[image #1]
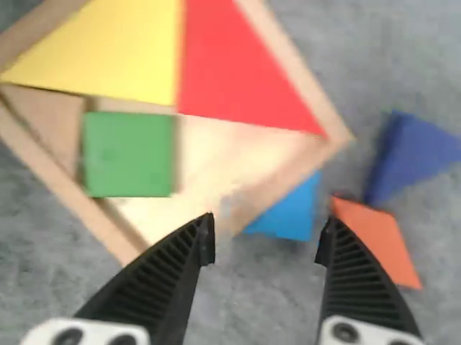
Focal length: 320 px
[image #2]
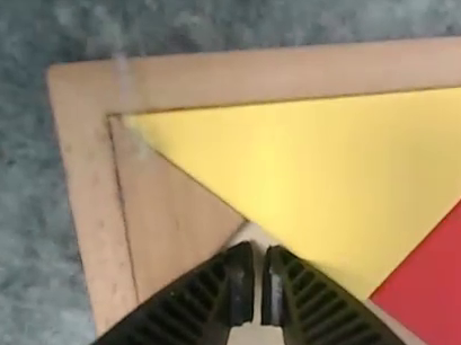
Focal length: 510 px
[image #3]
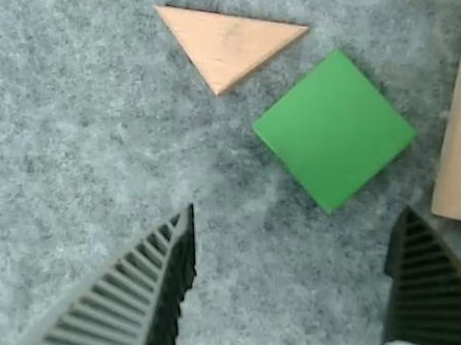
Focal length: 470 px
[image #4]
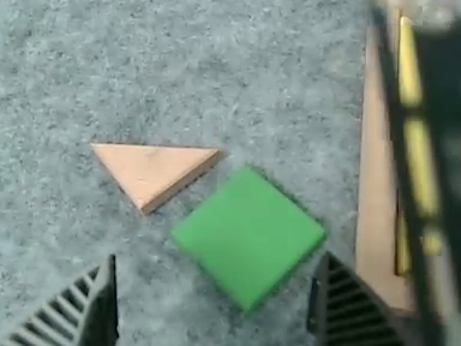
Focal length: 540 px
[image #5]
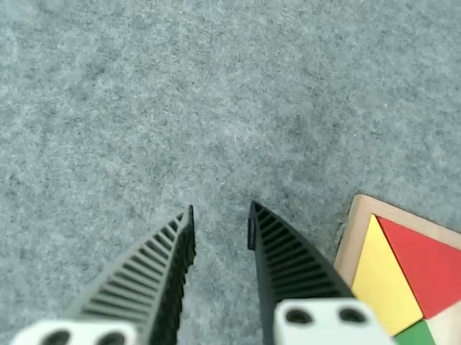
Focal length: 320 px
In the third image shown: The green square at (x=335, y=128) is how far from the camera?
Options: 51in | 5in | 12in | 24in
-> 5in
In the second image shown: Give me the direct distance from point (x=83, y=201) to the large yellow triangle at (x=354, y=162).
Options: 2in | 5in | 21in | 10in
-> 2in
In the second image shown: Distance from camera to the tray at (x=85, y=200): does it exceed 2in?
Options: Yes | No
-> Yes
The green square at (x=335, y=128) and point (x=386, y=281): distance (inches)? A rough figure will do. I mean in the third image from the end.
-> 2in
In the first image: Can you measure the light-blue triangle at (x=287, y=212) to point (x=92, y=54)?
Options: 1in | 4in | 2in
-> 4in
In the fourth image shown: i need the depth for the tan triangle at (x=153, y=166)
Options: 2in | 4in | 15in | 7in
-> 7in
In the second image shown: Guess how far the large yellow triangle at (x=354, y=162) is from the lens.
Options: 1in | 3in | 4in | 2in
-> 4in
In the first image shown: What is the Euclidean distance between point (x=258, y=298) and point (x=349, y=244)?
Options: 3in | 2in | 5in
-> 3in
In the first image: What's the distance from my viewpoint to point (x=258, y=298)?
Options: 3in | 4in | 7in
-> 7in
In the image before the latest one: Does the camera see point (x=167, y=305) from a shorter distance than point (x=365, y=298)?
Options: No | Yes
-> No
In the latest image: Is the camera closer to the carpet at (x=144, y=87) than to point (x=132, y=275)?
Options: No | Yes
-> No
